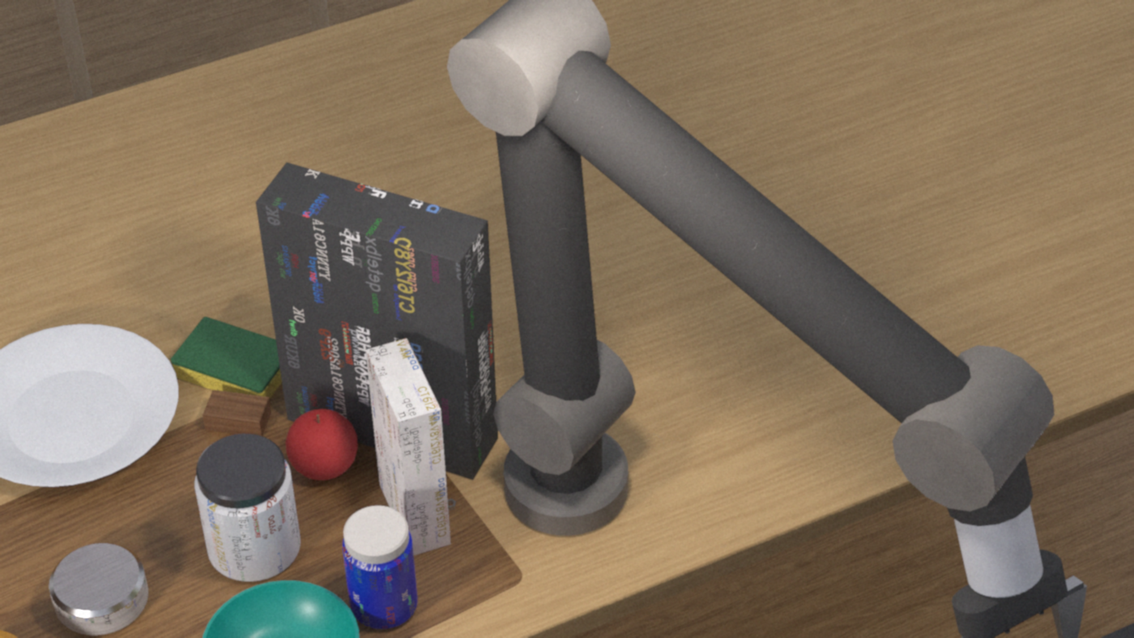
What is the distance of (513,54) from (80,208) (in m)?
0.852

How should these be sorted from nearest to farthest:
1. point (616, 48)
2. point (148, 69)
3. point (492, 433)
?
point (492, 433) < point (616, 48) < point (148, 69)

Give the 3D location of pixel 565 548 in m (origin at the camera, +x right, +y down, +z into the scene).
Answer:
(-0.001, 0.213, 2.071)

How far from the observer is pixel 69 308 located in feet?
7.540

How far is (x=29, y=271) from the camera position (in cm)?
233.6

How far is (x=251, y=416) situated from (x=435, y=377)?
0.220m

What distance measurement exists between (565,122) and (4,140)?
0.972 metres

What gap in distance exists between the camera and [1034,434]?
173.3cm

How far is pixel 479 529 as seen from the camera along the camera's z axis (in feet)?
6.850

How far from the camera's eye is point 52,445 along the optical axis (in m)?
2.160

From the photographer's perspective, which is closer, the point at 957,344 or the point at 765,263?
the point at 765,263

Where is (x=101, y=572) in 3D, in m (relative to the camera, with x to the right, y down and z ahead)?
(-0.419, 0.228, 2.012)

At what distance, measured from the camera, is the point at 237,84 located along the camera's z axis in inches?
100.33

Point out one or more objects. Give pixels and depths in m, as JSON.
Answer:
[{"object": "jar", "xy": [247, 507], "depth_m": 1.971}, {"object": "box", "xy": [378, 294], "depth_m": 1.997}]

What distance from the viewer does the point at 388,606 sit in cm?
197.9

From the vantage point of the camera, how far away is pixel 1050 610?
278.6cm

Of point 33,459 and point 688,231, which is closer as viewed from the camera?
point 688,231

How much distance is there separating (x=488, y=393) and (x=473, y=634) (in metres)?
0.234
